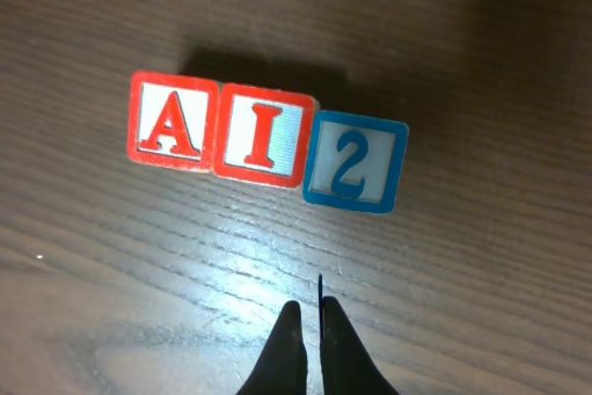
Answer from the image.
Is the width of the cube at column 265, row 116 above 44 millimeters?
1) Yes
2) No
2
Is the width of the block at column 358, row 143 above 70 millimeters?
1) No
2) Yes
1
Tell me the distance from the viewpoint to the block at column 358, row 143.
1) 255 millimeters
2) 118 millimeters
2
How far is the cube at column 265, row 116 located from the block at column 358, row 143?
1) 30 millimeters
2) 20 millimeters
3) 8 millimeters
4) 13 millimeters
1
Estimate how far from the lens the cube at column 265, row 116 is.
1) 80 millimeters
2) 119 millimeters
2
